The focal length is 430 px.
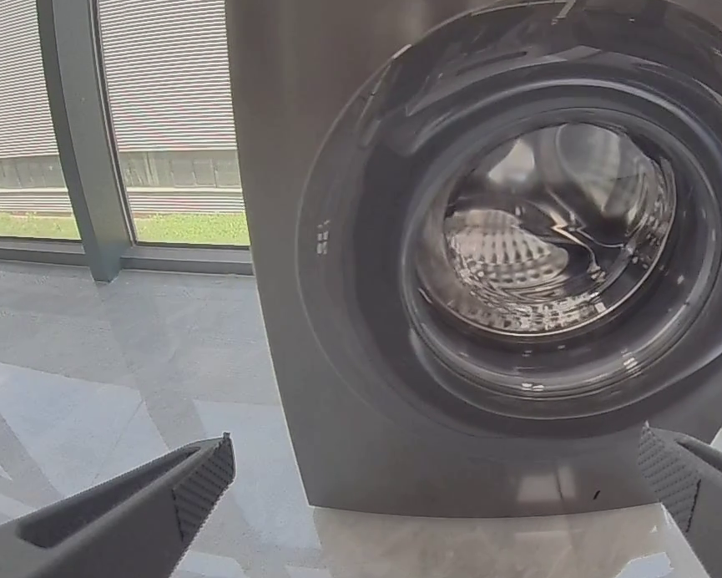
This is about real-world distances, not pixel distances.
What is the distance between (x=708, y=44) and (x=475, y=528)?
67.4 cm

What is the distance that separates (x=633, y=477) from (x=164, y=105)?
1.34 m

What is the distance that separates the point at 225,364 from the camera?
3.127 ft

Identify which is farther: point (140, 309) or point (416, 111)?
point (140, 309)

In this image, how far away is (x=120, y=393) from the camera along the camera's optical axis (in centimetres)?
87.8

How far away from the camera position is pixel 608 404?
0.43 m

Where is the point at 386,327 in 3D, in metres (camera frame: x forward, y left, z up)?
(0.401, -0.023, -0.036)

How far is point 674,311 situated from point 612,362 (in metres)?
0.09

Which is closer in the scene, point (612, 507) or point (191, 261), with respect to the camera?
point (612, 507)

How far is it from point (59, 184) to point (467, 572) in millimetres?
1516

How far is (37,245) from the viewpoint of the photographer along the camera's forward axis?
136.6cm

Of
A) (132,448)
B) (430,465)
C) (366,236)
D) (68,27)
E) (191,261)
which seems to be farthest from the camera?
(191,261)

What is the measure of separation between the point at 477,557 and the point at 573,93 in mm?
619

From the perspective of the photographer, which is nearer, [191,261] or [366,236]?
[366,236]

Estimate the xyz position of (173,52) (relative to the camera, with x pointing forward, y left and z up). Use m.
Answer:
(1.015, 0.518, 0.605)

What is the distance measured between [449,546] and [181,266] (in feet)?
3.44

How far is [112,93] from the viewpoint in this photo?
3.599 feet

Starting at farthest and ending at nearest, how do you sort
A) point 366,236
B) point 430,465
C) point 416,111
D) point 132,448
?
point 132,448
point 430,465
point 366,236
point 416,111

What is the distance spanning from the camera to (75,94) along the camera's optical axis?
993mm

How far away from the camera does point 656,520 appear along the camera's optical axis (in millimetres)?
563

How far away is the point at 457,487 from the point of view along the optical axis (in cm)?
56.9

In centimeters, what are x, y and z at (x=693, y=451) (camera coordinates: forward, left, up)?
(7.6, -7.0, -3.8)

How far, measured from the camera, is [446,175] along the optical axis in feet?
1.09
